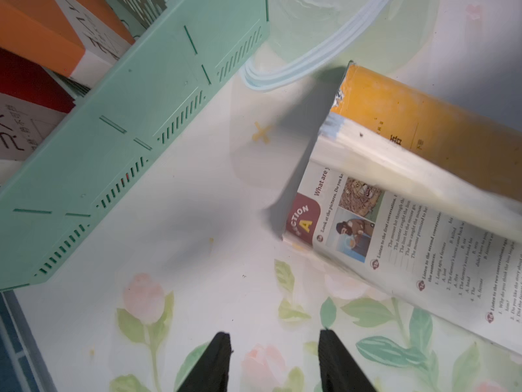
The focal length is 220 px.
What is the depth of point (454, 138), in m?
0.196
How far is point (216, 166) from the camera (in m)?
0.222
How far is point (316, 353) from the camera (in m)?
0.209
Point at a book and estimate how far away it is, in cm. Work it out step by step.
Position in the image: (465, 249)
Endpoints: (414, 304), (492, 122)
Size in pixels = √((492 - 414)² + (304 - 122)²) = 198 px
Physical size ≈ 16.8 cm
Depth = focal length × physical size / size in pixels = 220 × 16.8 / 198 = 18.7 cm
